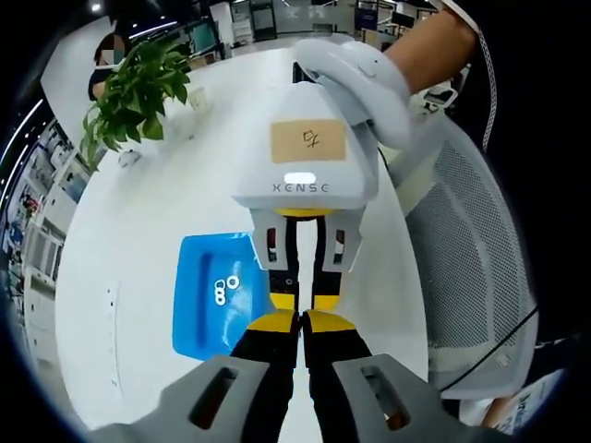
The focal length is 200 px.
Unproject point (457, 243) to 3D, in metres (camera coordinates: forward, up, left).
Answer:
(0.237, -0.034, -0.255)

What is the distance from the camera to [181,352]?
0.561 ft

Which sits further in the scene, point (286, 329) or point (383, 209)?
point (383, 209)

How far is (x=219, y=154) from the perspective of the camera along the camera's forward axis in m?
0.409

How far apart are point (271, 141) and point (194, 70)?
5.763 ft

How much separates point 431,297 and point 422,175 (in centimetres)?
22.7

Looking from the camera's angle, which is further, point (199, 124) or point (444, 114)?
point (199, 124)

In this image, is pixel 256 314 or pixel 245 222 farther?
pixel 245 222

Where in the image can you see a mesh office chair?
(462, 259)

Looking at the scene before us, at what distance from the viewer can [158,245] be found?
305 mm

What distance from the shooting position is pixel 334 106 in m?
0.062

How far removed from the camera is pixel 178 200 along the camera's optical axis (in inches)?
13.93

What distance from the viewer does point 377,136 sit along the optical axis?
0.242 ft

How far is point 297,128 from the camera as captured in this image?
6.2 cm

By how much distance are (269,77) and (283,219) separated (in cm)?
80.9

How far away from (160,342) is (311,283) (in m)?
0.280

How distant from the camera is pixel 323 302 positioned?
0.151 m

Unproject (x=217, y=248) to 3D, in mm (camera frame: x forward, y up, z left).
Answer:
(273, -40, 123)
